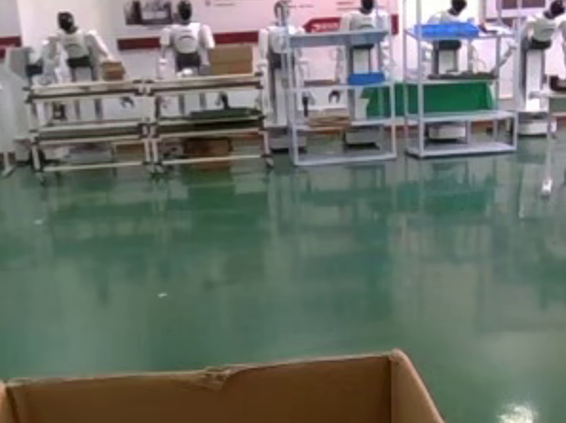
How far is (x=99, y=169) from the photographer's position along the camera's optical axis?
7.101 m

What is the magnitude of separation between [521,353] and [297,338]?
89.8 centimetres

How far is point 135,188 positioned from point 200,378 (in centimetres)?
588.5

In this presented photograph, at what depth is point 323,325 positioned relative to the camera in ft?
10.529

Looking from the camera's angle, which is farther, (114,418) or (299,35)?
(299,35)

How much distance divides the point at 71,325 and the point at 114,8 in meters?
4.842

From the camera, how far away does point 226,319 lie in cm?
334.7

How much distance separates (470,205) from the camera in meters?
5.009

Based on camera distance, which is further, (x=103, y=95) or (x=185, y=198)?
(x=103, y=95)

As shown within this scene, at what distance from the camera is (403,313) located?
3.274 m

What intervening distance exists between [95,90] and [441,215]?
3.345 metres

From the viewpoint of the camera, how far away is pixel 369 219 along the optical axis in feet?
15.867

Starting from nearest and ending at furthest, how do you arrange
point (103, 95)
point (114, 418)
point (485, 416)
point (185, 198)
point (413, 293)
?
1. point (114, 418)
2. point (485, 416)
3. point (413, 293)
4. point (185, 198)
5. point (103, 95)

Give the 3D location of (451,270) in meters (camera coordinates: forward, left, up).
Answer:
(3.797, -0.858, -0.304)

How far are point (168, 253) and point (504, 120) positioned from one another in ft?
12.949

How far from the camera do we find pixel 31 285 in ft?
12.939

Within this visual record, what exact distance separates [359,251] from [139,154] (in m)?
3.450

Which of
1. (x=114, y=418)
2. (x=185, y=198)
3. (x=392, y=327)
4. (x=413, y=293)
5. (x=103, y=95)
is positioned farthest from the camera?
(x=103, y=95)

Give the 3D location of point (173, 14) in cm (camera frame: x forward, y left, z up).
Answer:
(755.5, 106.8, 191.2)

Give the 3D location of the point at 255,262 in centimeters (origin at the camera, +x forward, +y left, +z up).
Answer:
(413.9, 15.2, -28.9)

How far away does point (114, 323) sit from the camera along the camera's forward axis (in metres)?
3.370

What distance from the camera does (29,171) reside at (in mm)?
7176

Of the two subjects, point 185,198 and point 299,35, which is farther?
point 299,35
